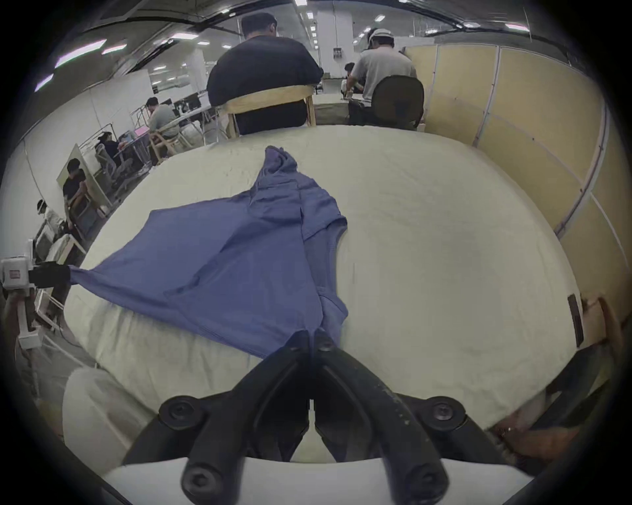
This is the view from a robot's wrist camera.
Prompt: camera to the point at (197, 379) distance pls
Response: Roughly 19.2 cm.

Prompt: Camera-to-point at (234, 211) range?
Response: It's 39.6 cm away.

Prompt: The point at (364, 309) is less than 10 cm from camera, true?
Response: No.

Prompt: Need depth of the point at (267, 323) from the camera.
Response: 22.4 cm.

